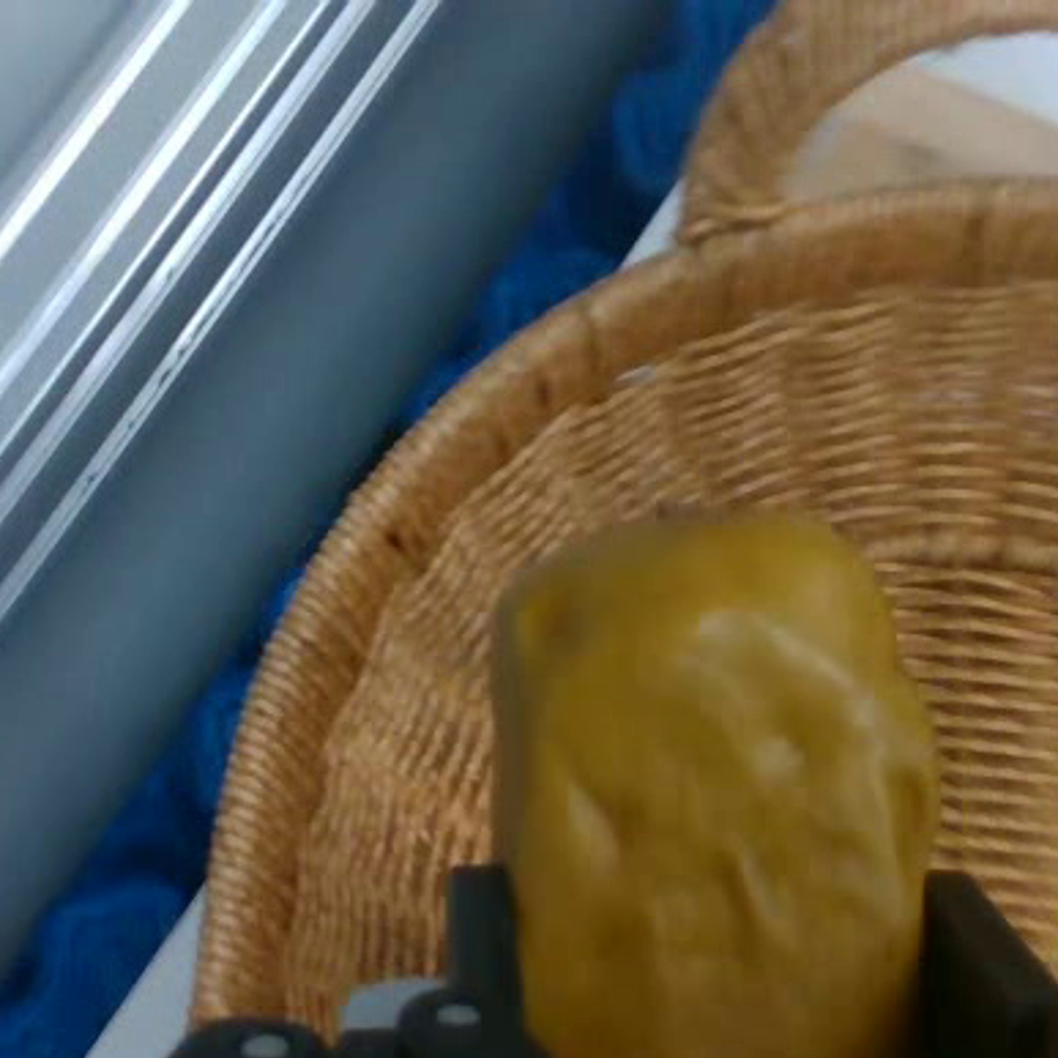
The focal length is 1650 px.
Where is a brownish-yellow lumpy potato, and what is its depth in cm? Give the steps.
Location: (717, 851)
Endpoints: (495, 856), (927, 863)
Span in pixels = √((927 - 495)² + (863 - 856)²) = 432 px
Real span ≈ 4.3 cm
Distance from the camera = focal length × real span / span in pixels = 1650 × 4.3 / 432 = 16.4 cm
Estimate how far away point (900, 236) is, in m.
0.308
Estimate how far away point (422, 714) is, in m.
0.329
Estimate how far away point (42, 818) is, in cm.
61.5
